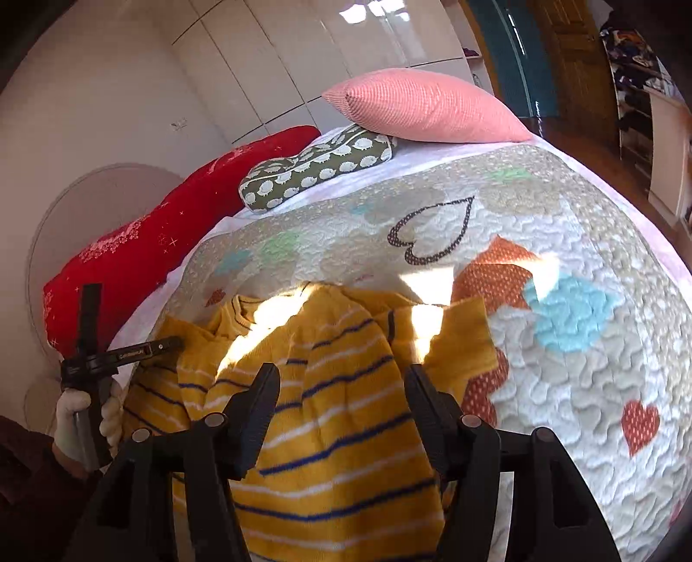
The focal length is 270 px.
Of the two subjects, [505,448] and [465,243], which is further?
[465,243]

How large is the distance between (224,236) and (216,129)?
6.770 feet

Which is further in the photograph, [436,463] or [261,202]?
[261,202]

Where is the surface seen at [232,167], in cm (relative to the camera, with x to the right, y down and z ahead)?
(-38.2, -46.1, 79.8)

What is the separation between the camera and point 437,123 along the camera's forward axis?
407 millimetres

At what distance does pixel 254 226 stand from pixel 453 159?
45.6cm

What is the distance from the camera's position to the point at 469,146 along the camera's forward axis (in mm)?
471

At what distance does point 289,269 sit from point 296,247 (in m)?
0.06

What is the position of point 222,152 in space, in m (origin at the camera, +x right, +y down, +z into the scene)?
(-1.079, -1.317, 1.973)

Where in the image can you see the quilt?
(562, 389)

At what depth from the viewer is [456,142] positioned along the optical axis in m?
0.49

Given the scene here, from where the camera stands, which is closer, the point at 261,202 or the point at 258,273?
the point at 258,273

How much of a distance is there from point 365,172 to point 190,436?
61.9 cm

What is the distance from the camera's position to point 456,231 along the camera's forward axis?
29.8 centimetres

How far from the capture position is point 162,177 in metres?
1.44

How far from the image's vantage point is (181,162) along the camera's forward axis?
1.58 metres

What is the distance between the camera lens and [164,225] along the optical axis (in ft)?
2.06

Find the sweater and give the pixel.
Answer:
(329, 415)

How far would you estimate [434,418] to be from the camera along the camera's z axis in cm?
7.3
